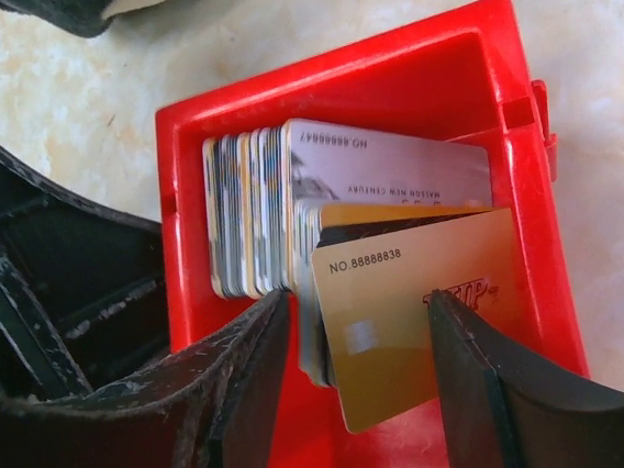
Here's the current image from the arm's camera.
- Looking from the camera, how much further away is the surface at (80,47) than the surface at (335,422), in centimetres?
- 12.4 centimeters
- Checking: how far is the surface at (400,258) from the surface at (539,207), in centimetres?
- 4.1 centimeters
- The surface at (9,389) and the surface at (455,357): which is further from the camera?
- The surface at (9,389)
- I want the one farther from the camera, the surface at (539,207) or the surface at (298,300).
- The surface at (298,300)
